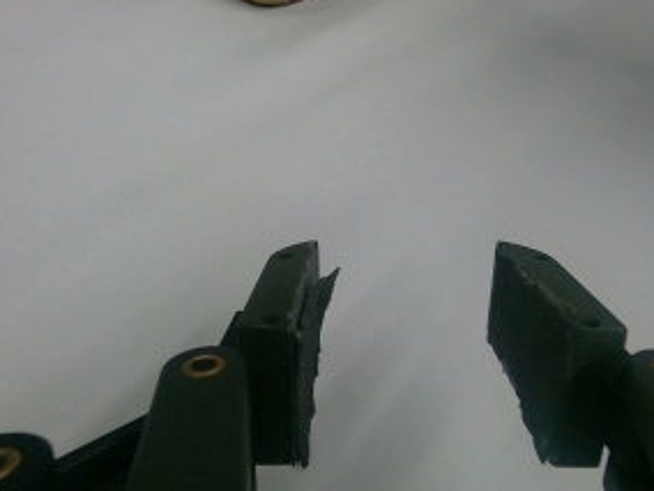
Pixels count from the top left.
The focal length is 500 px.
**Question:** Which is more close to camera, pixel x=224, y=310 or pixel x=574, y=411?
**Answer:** pixel x=574, y=411

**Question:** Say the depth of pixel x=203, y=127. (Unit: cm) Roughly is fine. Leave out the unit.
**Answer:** 23

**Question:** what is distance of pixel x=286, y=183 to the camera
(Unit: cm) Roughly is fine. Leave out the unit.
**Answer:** 21

